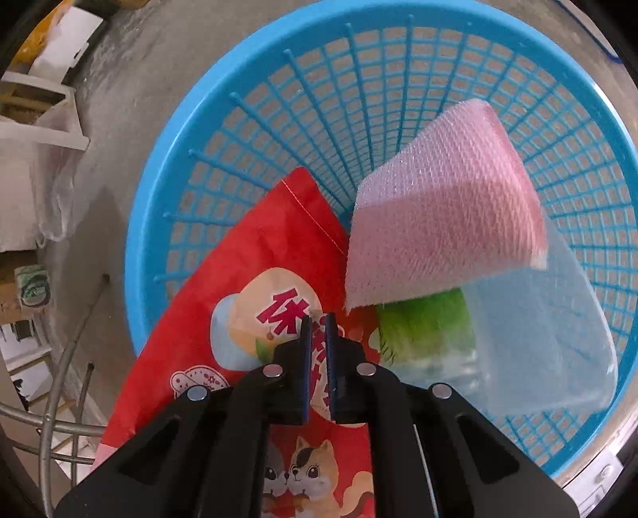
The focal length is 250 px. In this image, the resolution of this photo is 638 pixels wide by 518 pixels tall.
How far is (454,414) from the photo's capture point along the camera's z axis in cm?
5.5

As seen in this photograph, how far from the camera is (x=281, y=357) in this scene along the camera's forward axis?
8.9 centimetres

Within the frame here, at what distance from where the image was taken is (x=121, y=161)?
1.115 ft

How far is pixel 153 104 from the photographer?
1.040 ft

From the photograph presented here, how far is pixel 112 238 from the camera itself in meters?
0.366

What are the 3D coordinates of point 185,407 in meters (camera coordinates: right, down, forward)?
(-0.041, 0.045, 0.059)

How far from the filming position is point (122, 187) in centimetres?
34.8

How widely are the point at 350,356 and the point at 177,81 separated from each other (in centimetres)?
51.1

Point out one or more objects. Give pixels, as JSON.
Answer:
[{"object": "basket", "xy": [167, 191]}]

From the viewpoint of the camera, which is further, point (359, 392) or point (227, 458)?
point (359, 392)

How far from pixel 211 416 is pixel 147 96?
1.810ft

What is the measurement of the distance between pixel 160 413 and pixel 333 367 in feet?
0.206

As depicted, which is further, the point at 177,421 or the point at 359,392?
the point at 359,392

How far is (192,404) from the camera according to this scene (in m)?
0.061

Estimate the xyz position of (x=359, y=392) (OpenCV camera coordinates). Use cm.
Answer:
(1.5, 4.4, 7.5)

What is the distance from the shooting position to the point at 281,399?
7.2cm

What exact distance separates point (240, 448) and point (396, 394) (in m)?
0.048
